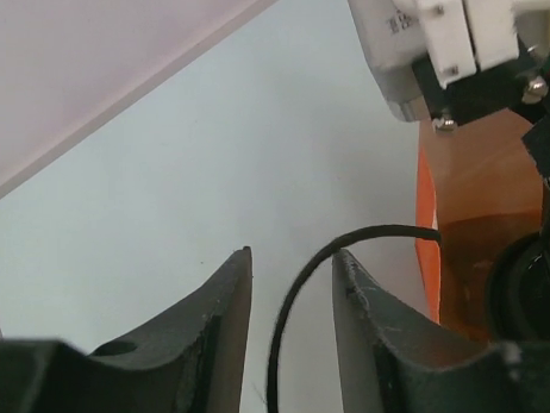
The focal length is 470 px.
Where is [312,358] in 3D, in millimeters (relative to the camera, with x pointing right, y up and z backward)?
(36, -146, -444)

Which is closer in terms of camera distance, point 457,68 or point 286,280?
point 457,68

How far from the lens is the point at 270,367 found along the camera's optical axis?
1.488 feet

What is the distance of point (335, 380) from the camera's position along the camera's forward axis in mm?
432

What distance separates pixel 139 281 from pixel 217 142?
0.181 metres

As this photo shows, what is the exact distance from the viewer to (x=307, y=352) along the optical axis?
447 mm

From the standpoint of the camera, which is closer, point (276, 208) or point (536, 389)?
point (536, 389)

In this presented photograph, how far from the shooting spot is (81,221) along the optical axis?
0.574 metres

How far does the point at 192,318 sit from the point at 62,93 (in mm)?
568

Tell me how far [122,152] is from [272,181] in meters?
0.205

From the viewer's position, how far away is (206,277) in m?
0.503

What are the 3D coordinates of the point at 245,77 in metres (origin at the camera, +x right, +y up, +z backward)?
(-0.035, 0.157, -0.568)

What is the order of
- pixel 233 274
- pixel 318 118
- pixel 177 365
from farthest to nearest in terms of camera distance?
pixel 318 118
pixel 233 274
pixel 177 365

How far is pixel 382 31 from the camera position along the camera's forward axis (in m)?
0.106

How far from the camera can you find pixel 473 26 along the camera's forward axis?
3.69 inches

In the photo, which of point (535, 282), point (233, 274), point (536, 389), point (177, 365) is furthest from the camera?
point (535, 282)

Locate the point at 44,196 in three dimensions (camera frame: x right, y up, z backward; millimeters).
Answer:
(-293, 12, -603)

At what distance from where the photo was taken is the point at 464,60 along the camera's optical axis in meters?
0.098

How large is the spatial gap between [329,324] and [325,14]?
0.366 m

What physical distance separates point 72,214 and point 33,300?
109 mm

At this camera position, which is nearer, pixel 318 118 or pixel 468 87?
pixel 468 87

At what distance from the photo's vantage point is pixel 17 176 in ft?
2.068

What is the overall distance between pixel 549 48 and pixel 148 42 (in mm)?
549
